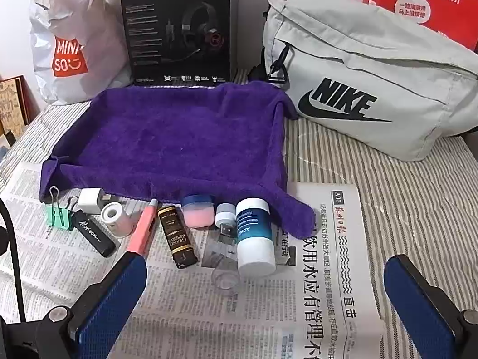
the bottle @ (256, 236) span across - 4 cm
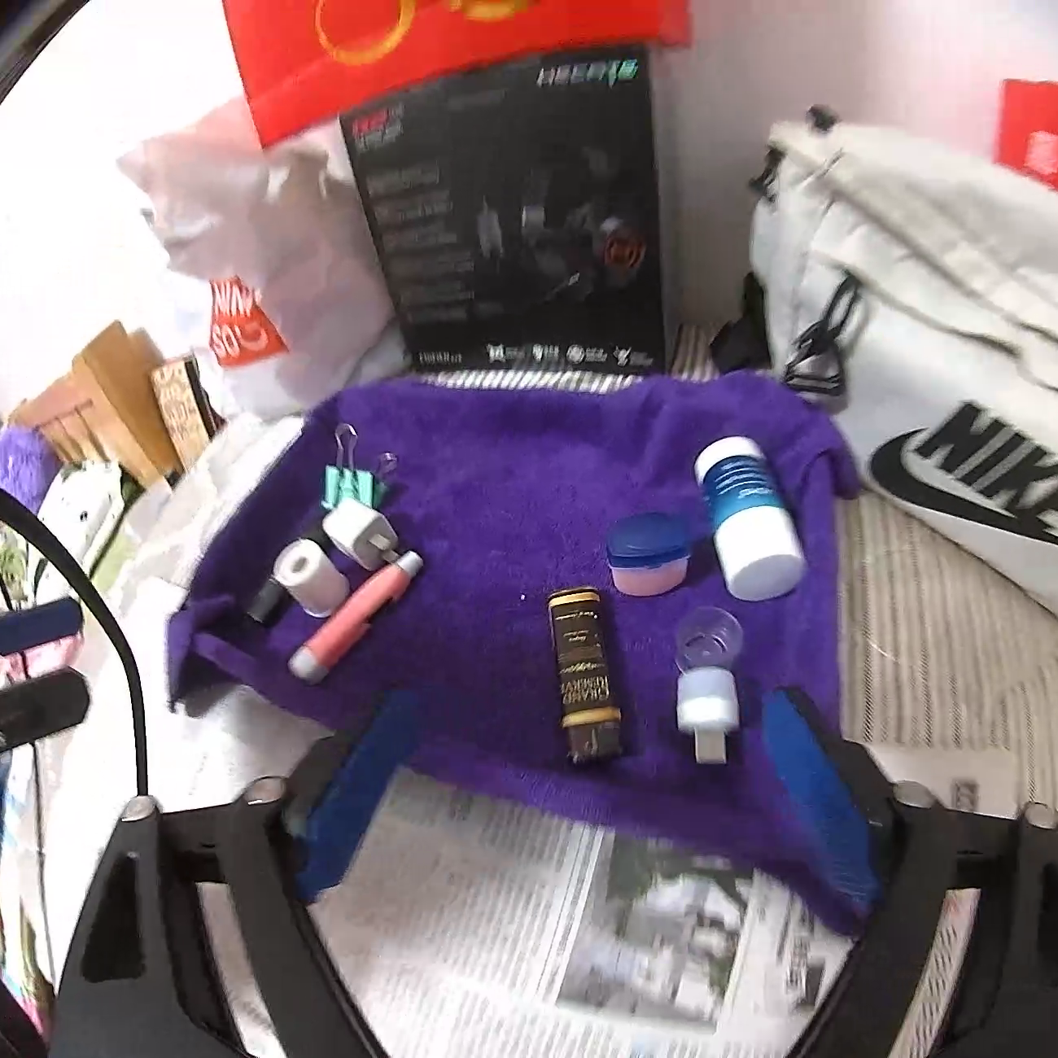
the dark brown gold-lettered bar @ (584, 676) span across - 2 cm
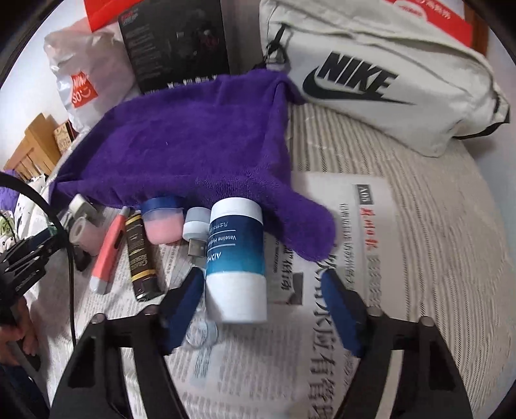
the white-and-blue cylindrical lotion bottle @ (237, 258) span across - 3 cm
